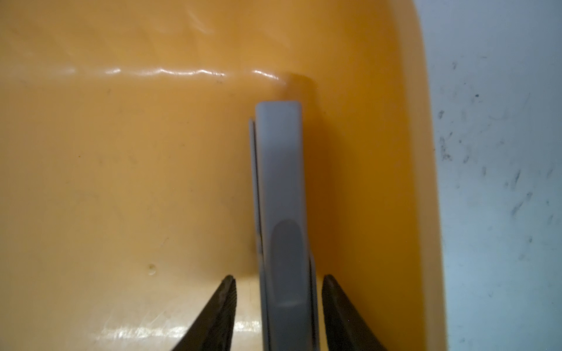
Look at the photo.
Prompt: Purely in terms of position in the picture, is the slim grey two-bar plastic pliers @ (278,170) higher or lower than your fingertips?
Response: Higher

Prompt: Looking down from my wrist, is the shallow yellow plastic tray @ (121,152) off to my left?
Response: Yep

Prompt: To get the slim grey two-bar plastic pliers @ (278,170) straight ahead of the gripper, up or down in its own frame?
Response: up

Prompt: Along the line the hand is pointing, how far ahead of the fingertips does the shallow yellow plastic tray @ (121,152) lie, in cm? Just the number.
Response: 3.9

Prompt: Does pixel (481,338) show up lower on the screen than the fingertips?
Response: Yep

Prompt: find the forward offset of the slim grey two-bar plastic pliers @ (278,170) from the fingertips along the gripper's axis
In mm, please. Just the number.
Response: 13

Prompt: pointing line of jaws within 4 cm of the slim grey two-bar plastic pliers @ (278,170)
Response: Nope

